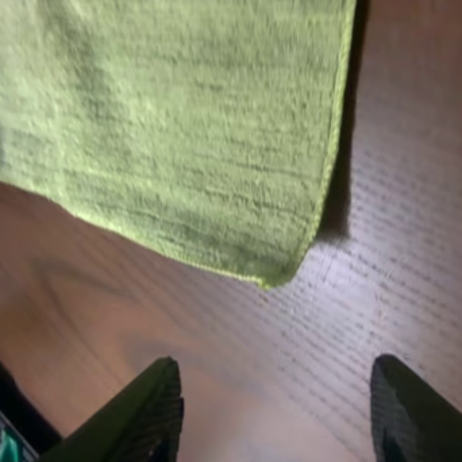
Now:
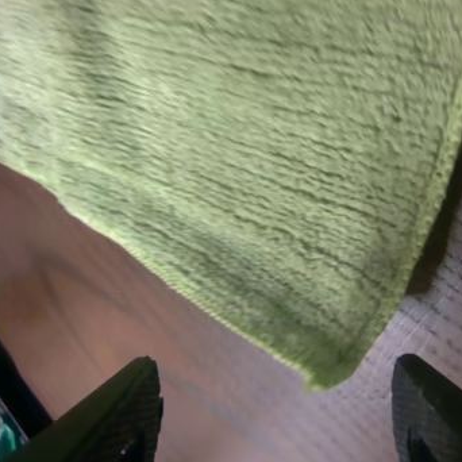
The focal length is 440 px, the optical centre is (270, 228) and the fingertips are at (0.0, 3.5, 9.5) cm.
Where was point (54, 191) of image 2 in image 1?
[58, 200]
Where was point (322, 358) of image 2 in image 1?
[271, 272]
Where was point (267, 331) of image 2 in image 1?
[233, 265]
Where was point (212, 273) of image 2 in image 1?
[192, 237]
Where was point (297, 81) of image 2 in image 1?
[240, 89]
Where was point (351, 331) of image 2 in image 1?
[289, 252]
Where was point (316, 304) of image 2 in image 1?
[266, 242]
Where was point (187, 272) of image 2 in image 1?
[172, 239]
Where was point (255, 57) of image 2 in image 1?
[211, 76]
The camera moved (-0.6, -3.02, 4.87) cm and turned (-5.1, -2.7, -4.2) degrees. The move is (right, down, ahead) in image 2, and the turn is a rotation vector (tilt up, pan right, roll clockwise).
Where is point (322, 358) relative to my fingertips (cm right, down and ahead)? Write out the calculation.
In image 1: (271, 272)
Lens distortion: small
Without the rotation = (271, 272) rotated by (5.1, 2.7, 4.2) degrees = (290, 233)
Disparity in y = 233 − 358 = -125 px
Pixels from centre = 233 − 228 = 5 px
Depth = (focal length × move down − pixels from centre × move ahead) ÷ disparity = (440 × (-3.02) − 5 × 4.87) ÷ (-125) = (-1328.8 − 24.35) ÷ (-125) = -1353.15 ÷ (-125) = 10.8 cm
Right of the camera = (x − centre x) × depth ÷ focal length = (322 − 270) × 10.8 ÷ 440 = 1.3 cm
Down from the camera = (y − centre y) × depth ÷ focal length = (358 − 228) × 10.8 ÷ 440 = 3.2 cm
Offset = (right, down, depth) − fingertips = (1.3, 3.2, 10.8) − (0.0, 3.5, 9.5) = (1.3, -0.3, 1.3) cm
Between the fingers? maybe
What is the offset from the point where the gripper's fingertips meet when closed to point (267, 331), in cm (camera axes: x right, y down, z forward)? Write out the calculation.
In image 1: (233, 265)
Lens distortion: small
Without the rotation = (233, 265) rotated by (5.1, 2.7, 4.2) degrees = (253, 224)
Disparity in y = 224 − 331 = -107 px
Pixels from centre = 224 − 228 = -4 px
Depth = (focal length × move down − pixels from centre × move ahead) ÷ disparity = (440 × (-3.02) − (-4) × 4.87) ÷ (-107) = (-1328.8 − (-19.48)) ÷ (-107) = -1309.32 ÷ (-107) = 12.2 cm
Right of the camera = (x − centre x) × depth ÷ focal length = (267 − 270) × 12.2 ÷ 440 = -0.1 cm
Down from the camera = (y − centre y) × depth ÷ focal length = (331 − 228) × 12.2 ÷ 440 = 2.9 cm
Offset = (right, down, depth) − fingertips = (-0.1, 2.9, 12.2) − (0.0, 3.5, 9.5) = (-0.1, -0.6, 2.7) cm
Between the fingers? no
